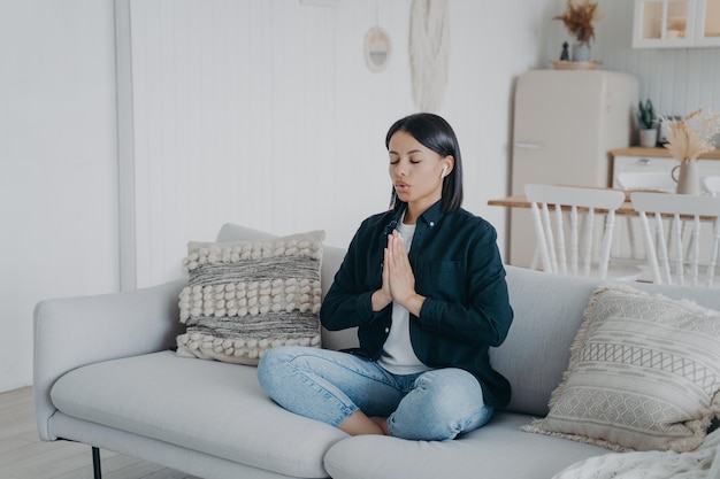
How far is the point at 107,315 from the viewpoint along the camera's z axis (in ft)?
9.18

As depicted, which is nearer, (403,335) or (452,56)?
(403,335)

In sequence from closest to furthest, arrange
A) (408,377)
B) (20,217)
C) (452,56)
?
1. (408,377)
2. (20,217)
3. (452,56)

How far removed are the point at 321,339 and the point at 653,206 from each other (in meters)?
1.45

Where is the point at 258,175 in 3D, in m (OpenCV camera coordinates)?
(-0.50, -0.31, 4.64)

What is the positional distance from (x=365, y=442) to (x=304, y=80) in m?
3.06

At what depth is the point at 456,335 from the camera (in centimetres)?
230

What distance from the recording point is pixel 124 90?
402 centimetres

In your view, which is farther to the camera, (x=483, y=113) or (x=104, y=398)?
(x=483, y=113)

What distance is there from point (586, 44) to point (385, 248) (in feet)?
15.2

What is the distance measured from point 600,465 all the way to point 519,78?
5018 millimetres

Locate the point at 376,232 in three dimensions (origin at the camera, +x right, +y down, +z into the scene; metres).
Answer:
(0.05, -0.02, 2.57)

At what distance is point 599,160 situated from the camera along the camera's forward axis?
6.29 m

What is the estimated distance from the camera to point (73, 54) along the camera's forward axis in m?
3.88

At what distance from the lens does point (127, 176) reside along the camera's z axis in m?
4.07

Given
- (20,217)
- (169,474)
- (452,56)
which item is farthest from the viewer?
(452,56)

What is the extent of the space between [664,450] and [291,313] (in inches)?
46.5

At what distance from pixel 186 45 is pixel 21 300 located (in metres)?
1.31

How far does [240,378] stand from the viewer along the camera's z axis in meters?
2.60

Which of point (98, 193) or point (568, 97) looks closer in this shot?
point (98, 193)

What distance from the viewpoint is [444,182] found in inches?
98.6

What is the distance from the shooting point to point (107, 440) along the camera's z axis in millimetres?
2551

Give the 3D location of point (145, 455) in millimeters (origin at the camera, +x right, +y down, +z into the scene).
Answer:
(-555, 560, 2467)
